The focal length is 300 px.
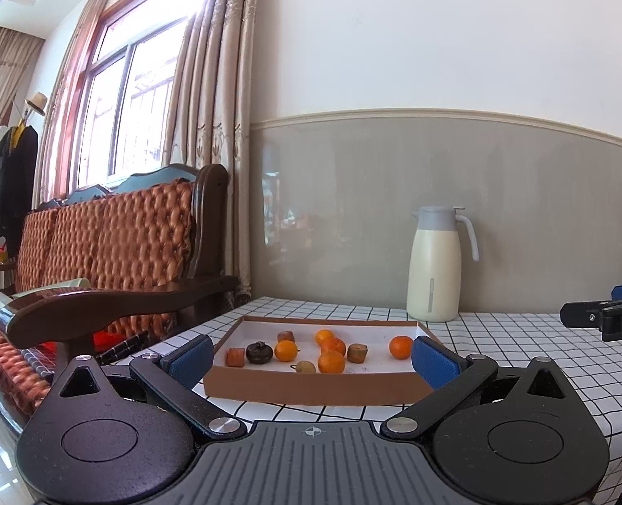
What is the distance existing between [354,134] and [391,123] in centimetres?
11.5

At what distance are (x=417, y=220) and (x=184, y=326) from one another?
68.8 cm

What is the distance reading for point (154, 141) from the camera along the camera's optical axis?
1217mm

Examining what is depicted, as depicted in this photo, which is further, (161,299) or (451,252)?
(451,252)

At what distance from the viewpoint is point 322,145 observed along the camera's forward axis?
0.865 meters

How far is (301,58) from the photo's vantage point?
2.912 feet

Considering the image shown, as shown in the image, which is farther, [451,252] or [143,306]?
[451,252]

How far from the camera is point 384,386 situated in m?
0.326

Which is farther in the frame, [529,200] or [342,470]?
[529,200]

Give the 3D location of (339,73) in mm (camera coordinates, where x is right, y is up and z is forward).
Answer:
(89, 574, 850)

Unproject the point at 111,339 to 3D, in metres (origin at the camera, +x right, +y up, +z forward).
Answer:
(-0.550, -0.231, 0.680)

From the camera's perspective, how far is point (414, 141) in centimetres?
78.0

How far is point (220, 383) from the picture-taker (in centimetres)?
33.3

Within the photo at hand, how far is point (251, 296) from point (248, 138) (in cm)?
50.9

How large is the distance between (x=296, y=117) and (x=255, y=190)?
265 mm

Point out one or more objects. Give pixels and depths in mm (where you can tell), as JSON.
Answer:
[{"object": "shallow cardboard tray", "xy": [315, 390], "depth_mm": 330}, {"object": "dark round fruit", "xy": [258, 351], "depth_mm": 440}, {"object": "small pale fruit", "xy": [306, 366]}]

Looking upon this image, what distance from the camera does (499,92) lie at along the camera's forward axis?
693 mm

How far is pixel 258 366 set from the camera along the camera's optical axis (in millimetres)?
433
